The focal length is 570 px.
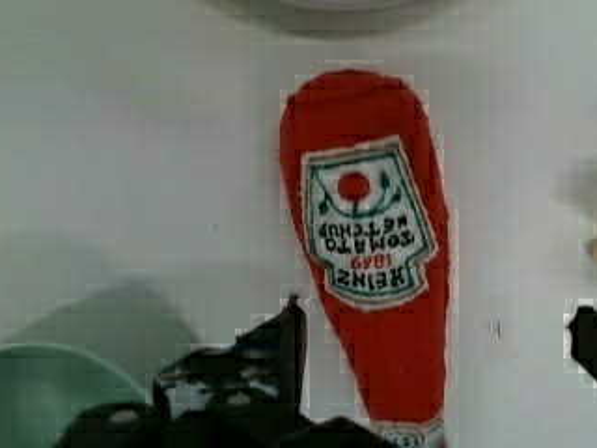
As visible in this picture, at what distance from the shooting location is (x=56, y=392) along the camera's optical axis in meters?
0.30

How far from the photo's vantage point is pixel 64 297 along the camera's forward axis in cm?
29.3

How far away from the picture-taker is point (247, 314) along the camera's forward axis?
0.29 meters

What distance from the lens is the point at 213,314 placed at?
291 mm

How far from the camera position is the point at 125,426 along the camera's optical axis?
9.5 cm

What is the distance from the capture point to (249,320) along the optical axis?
0.29 m

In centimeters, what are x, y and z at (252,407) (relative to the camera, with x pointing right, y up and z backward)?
(-0.8, -3.2, -10.1)

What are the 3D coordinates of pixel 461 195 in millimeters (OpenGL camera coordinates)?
(81, 14, -281)

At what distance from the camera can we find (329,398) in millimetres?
289

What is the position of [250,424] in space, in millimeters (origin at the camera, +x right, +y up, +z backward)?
(-8, -33, -96)

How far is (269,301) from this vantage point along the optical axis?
291 mm

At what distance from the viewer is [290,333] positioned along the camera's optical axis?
5.35 inches
